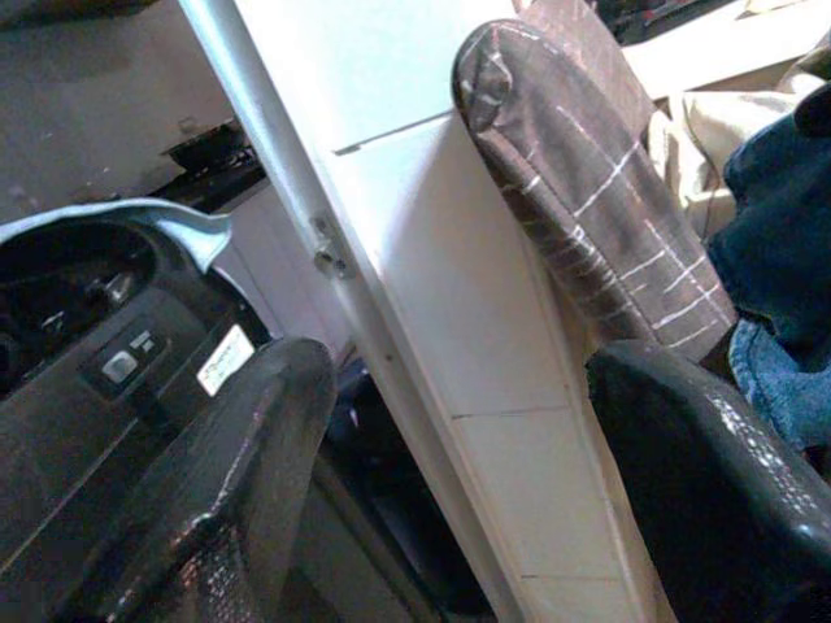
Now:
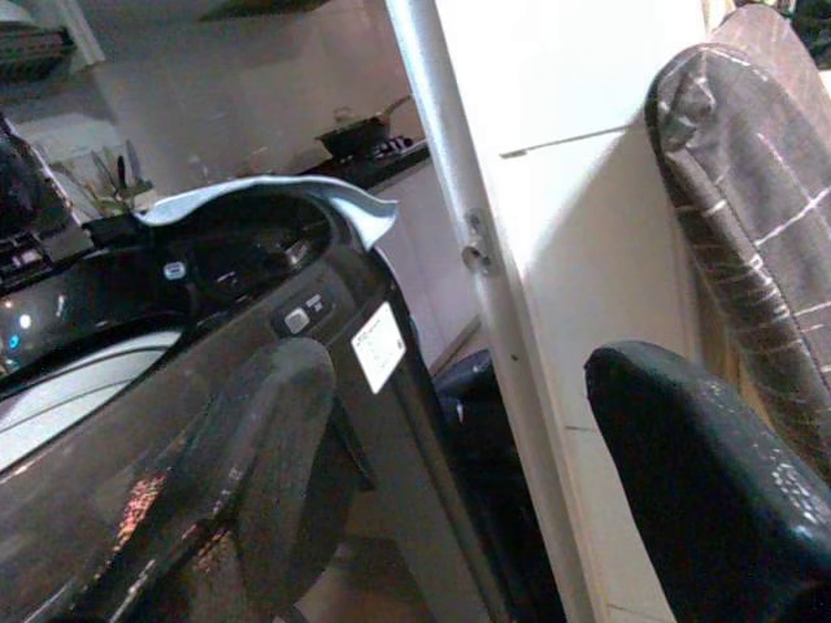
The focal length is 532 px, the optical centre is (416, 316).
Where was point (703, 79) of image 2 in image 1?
[497, 55]
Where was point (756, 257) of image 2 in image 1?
[577, 228]
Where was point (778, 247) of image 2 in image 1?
[595, 215]
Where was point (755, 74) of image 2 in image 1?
[545, 48]
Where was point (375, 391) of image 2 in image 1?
hidden
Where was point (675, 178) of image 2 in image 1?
[491, 158]
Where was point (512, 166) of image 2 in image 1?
[348, 163]
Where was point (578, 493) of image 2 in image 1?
[475, 479]
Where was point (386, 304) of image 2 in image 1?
[236, 327]
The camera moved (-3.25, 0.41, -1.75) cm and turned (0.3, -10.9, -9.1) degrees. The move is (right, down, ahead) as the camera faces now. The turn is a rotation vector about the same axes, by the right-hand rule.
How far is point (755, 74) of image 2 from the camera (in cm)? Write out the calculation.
Match in image 1: (545, 48)
Lens distortion: small
Without the rotation = (545, 48) rotated by (-0.3, 10.9, 9.1) degrees = (703, 65)
Parallax in x = 703 - 755 = -52 px
Pixels from centre = 703 - 416 = 287 px
Depth = (focal length * move right - pixels from centre * move ahead) / parallax = (532 * (-3.25) - 287 * (-1.75)) / (-52) = (-1729 - (-502.25)) / (-52) = -1226.75 / (-52) = 23.6 cm
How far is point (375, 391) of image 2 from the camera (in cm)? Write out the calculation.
Match in image 1: hidden, so can't triangulate
Estimated depth: about 41.8 cm
